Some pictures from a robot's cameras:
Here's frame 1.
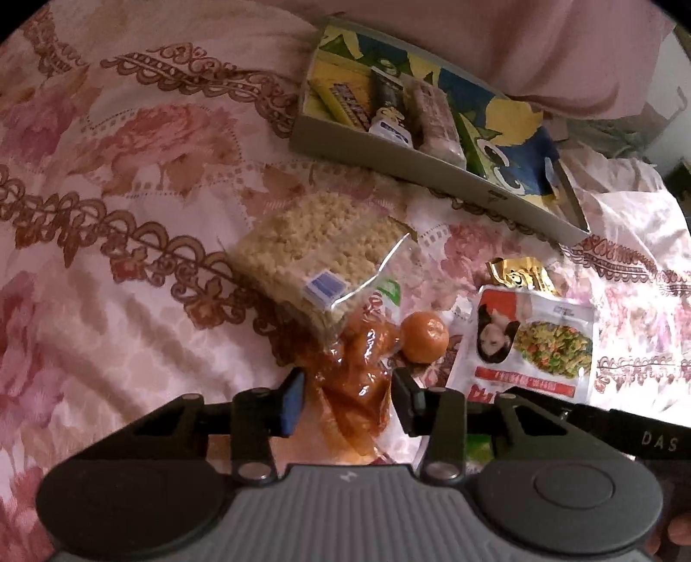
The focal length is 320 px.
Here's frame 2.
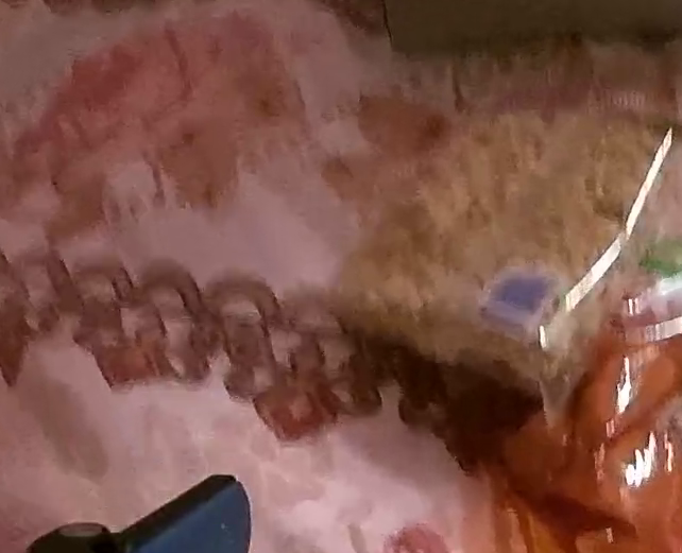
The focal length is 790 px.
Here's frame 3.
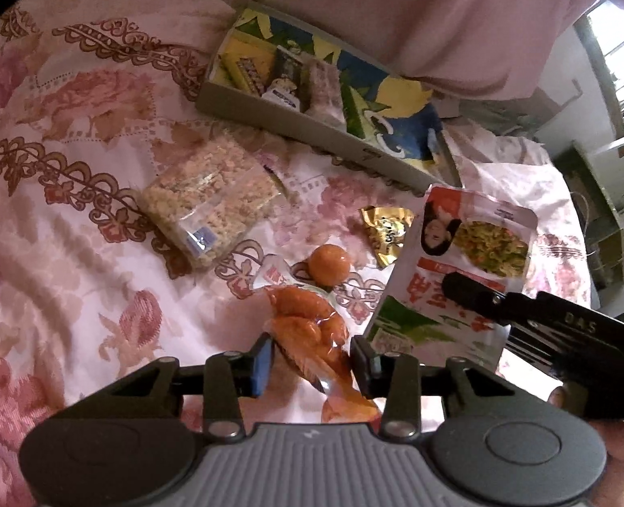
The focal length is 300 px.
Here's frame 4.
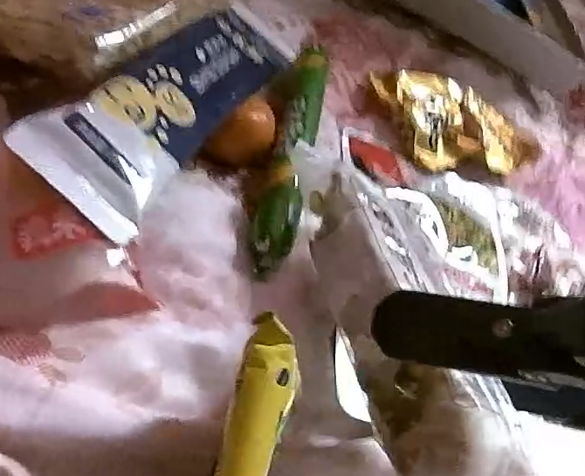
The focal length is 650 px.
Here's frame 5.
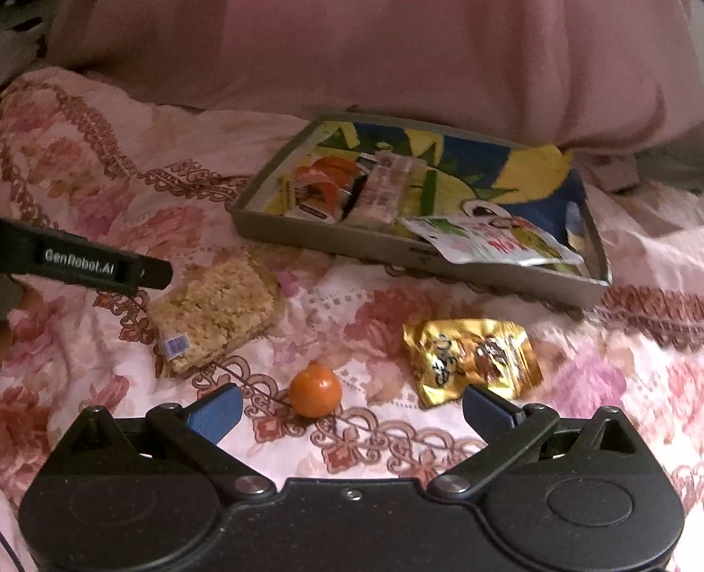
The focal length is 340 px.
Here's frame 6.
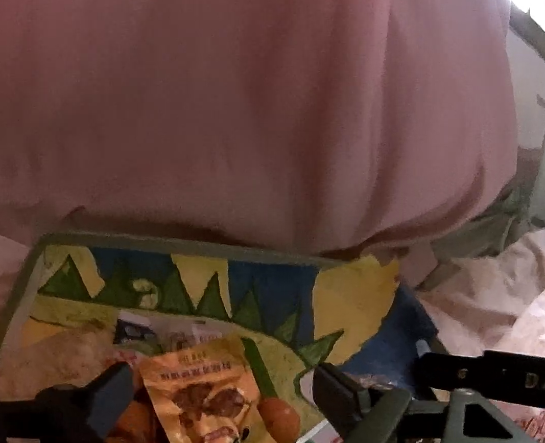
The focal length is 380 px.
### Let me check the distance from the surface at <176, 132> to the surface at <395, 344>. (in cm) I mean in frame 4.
roughly 9.6 cm

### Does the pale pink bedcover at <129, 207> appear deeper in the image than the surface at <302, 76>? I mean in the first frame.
No

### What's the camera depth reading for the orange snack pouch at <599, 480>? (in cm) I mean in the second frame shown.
I'd estimate 16.9 cm.

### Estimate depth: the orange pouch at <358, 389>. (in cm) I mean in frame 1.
15.2 cm, roughly.

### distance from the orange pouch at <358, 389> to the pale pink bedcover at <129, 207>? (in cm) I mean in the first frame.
~17.1 cm

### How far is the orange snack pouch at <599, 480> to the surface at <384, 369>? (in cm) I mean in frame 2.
I'd say 7.3 cm.

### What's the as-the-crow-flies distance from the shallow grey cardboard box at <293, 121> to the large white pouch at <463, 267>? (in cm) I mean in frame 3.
19.8 cm

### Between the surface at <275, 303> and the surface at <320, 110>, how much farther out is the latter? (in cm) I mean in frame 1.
Depth difference is 6.7 cm.

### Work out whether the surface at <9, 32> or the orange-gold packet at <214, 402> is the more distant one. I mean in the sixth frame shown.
The surface at <9, 32>, it's more distant.

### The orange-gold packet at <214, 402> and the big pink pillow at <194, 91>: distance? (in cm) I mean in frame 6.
They're about 36.2 cm apart.

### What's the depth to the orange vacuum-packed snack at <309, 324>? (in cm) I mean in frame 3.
15.0 cm or so.

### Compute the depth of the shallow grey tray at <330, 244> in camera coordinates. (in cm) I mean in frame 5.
29.8 cm from the camera.

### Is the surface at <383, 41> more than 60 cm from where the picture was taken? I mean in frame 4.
No

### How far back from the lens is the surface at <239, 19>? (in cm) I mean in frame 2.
I'd estimate 29.8 cm.

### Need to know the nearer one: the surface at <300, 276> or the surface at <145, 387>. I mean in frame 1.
It looks like the surface at <145, 387> is nearer.

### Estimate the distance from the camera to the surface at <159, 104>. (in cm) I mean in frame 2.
That's 28.6 cm.

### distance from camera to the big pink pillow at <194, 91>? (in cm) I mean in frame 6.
That's 43.1 cm.

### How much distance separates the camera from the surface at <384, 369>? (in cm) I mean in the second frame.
Estimated at 22.1 cm.

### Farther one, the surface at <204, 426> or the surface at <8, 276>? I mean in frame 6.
That would be the surface at <8, 276>.

